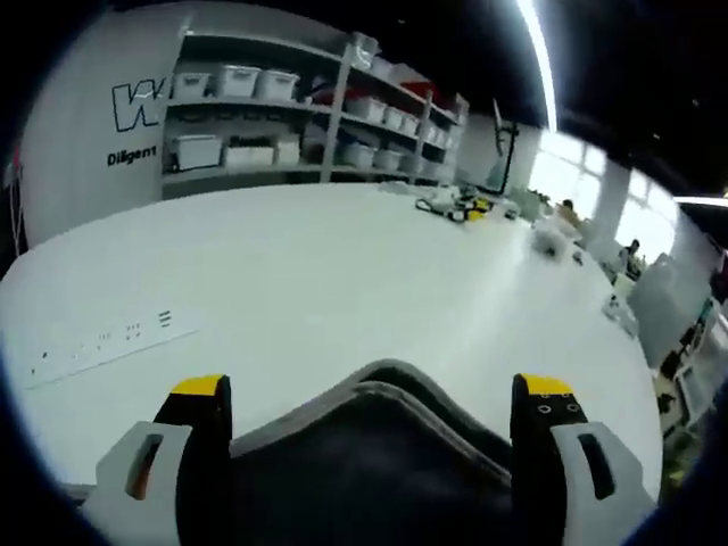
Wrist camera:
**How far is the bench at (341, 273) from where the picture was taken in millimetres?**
331mm

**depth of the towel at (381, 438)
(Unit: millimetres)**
132mm

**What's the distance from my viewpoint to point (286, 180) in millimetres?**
2672mm

